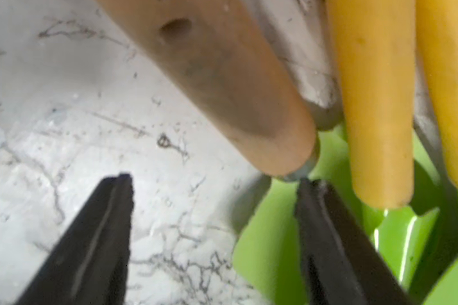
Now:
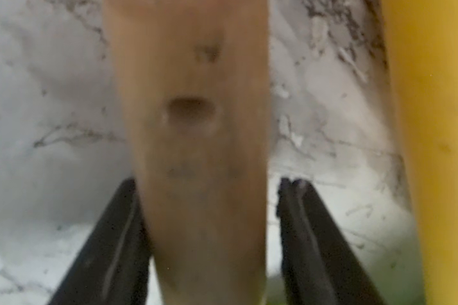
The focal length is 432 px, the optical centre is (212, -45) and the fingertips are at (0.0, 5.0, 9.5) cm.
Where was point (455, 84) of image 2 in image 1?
out of view
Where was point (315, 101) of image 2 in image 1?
[266, 22]
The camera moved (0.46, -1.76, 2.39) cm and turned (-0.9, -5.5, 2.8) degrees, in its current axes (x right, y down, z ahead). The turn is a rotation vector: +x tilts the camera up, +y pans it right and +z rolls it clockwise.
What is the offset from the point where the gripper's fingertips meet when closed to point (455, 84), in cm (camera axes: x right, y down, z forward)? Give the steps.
In image 1: out of view, so can't triangulate
Estimated depth: about 8.2 cm
Right of the camera: about 4.6 cm
Down from the camera: about 2.3 cm
Offset = (right, down, depth) - fingertips = (4.6, 2.3, 8.2) - (0.0, 5.0, 9.5) = (4.6, -2.7, -1.3) cm
Between the fingers? no
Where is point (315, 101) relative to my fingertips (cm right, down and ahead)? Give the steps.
In image 1: (266, 22)
Lens distortion: small
Corrected for the turn = (266, 22) rotated by (0.9, 5.5, -2.8) degrees = (312, 12)
Disparity in y = 12 - 101 = -89 px
Pixels from centre = 12 - (-45) = 57 px
Depth = (focal length * move down - pixels from centre * move ahead) / disparity = (432 * (-1.76) - 57 * 2.39) / (-89) = (-760.32 - 136.23) / (-89) = -896.55 / (-89) = 10.1 cm
Right of the camera: about 2.4 cm
Down from the camera: about 3.2 cm
Offset = (right, down, depth) - fingertips = (2.4, 3.2, 10.1) - (0.0, 5.0, 9.5) = (2.4, -1.8, 0.6) cm
Between the fingers? maybe
